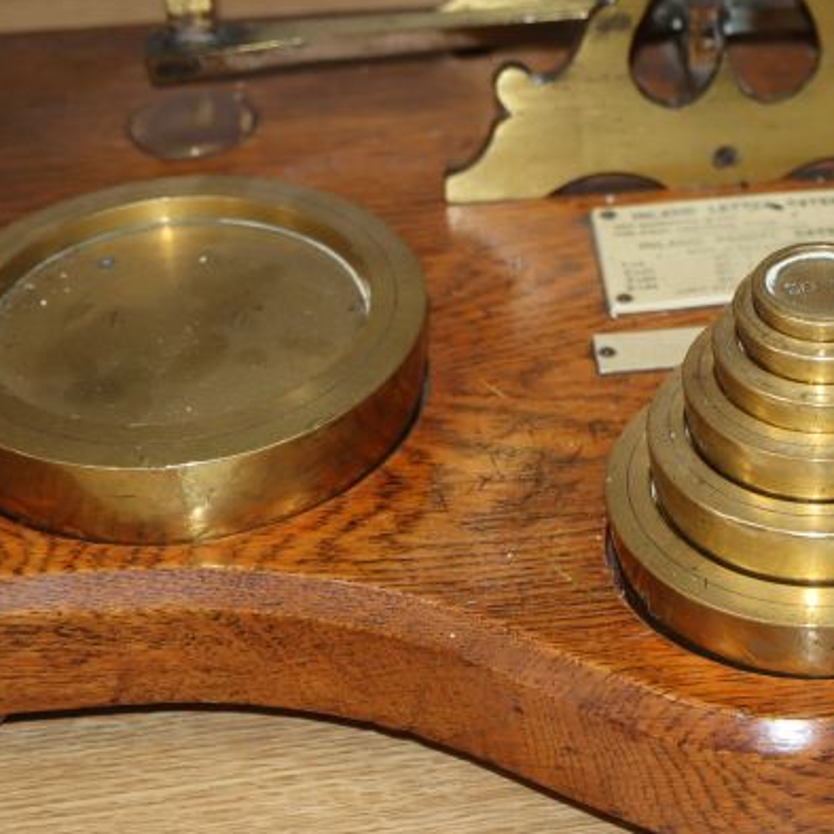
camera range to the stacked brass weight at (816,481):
24 in
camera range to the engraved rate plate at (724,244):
28 in
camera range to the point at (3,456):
25 in
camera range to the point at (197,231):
27 in
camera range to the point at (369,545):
25 in
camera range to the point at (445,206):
28 in
